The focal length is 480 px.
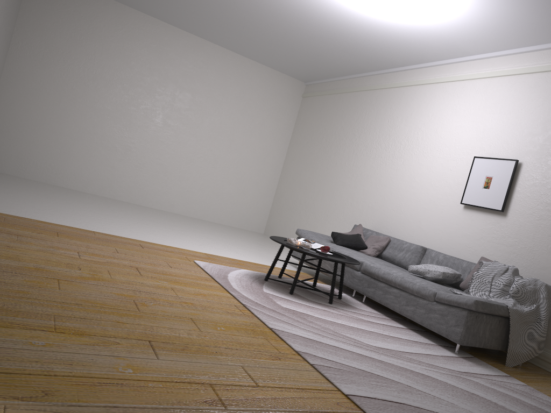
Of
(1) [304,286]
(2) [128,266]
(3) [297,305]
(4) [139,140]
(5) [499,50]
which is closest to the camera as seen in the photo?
(2) [128,266]

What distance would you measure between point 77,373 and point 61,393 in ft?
0.58

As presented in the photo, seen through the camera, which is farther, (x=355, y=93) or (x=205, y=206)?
(x=205, y=206)

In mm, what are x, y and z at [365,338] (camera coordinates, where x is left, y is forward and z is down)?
(-534, 3578, 988)

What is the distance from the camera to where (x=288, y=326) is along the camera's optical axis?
3.31 m

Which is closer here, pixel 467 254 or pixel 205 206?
pixel 467 254

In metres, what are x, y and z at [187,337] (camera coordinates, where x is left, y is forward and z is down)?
(0.57, 2.55, 0.70)

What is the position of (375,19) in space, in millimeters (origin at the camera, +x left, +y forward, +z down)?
(-967, 5717, -2249)

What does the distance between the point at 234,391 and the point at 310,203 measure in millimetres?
6555

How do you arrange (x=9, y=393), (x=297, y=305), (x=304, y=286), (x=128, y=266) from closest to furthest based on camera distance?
(x=9, y=393) < (x=128, y=266) < (x=297, y=305) < (x=304, y=286)

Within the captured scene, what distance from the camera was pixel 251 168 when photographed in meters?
9.48

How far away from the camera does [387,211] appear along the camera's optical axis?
6.72 meters

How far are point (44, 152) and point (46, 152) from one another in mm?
23

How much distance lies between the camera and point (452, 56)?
6.18 m

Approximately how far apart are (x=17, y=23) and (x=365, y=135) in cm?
564

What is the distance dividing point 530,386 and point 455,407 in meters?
1.28

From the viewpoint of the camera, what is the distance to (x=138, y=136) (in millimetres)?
8387

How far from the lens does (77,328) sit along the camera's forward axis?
7.41ft

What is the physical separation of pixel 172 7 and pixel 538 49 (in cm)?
523

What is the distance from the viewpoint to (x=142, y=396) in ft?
5.91

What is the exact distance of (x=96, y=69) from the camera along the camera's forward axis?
7.92m

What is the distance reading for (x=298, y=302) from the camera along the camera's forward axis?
4.16 metres

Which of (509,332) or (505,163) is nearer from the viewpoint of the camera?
(509,332)
